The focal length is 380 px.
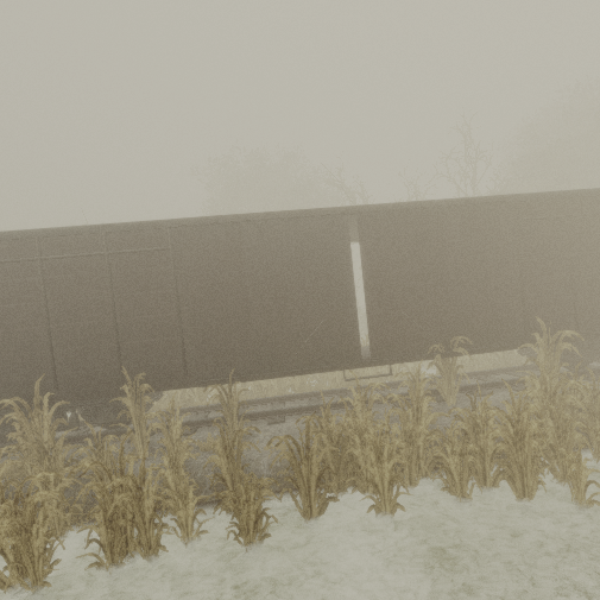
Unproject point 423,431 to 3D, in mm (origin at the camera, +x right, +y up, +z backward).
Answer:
(2069, -2213, -6088)

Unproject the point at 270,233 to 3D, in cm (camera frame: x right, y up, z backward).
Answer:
(-63, 145, -862)

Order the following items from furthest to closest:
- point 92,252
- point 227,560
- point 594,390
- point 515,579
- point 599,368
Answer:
point 599,368
point 92,252
point 594,390
point 227,560
point 515,579

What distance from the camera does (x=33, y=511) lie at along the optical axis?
5165 mm

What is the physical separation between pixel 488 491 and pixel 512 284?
16.3 feet

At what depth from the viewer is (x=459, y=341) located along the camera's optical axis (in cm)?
868

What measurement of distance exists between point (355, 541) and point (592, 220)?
9135mm

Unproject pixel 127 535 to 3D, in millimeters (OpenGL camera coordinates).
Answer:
(-2355, -3243, -5198)

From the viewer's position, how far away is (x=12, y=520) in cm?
494

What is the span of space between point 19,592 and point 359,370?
9625mm

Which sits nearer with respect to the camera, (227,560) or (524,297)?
(227,560)

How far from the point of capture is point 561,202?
897 centimetres

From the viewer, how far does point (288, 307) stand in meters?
8.56

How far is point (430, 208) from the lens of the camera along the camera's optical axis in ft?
28.9

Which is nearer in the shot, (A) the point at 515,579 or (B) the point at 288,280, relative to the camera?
(A) the point at 515,579

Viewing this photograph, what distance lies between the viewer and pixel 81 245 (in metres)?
8.49

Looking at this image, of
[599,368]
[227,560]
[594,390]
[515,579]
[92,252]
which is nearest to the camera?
[515,579]

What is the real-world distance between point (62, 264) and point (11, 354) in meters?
2.15

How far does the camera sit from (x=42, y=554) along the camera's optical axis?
4985 mm

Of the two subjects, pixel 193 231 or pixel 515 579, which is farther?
pixel 193 231

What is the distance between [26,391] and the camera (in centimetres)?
829

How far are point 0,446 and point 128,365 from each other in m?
3.67

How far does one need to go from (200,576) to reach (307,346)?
464 centimetres
